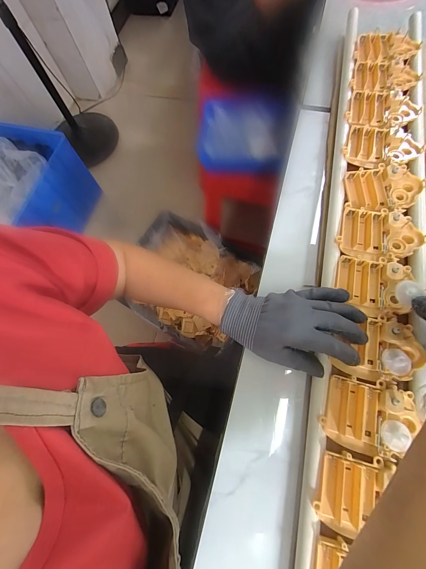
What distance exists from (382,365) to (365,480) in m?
0.113

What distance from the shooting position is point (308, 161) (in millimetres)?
407

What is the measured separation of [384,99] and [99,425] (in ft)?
1.875

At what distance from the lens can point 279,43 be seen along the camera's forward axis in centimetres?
77.1

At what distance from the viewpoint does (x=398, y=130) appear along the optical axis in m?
0.376

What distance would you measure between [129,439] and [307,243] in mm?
318

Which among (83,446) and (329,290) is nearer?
(83,446)

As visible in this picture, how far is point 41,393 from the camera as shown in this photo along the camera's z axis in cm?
16.4

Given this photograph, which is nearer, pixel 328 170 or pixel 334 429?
pixel 334 429

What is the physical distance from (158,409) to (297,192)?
363 mm

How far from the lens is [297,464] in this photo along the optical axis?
28.1 cm

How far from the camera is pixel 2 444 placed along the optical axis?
6.26 inches

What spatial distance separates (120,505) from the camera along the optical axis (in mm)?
165

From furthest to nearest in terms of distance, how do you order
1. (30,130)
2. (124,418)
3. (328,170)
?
1. (30,130)
2. (328,170)
3. (124,418)

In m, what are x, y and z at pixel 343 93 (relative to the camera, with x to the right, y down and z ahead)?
(0.219, -0.320, 0.425)

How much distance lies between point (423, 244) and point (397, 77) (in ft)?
0.994

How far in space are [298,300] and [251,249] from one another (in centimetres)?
75.8

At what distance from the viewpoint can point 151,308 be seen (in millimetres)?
953

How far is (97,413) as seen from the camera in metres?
0.190

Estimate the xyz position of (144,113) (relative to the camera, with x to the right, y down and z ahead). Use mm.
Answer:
(-435, -1094, 1617)

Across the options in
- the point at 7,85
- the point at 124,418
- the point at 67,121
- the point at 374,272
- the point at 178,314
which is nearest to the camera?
the point at 124,418

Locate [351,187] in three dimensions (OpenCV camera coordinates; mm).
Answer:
(198, -138, 361)
